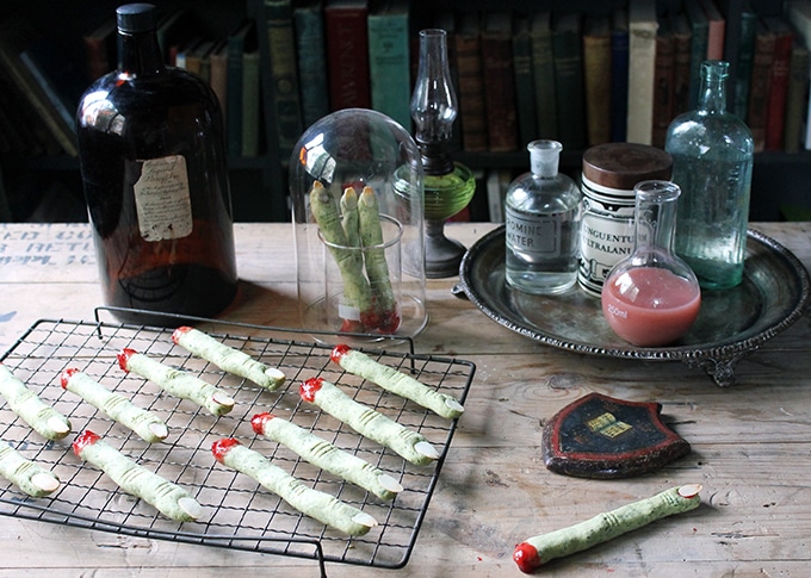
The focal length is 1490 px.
Distance from camera: which is greater, the green severed finger prop located at (604, 527) or the glass cloche dome? Tell me briefly. -> It's the glass cloche dome.
quick q: the clear apothecary bottle located at (712, 182) under 280 cm from the cam? (Y/N) -> Y.
Tell me how far into the scene the oil lamp sits, measured from the camera. Tell me briefly. -> About 147 cm.
So how far away from us is the silver metal tray in this picture? Tell me briefly. -> Looks like 134 cm.
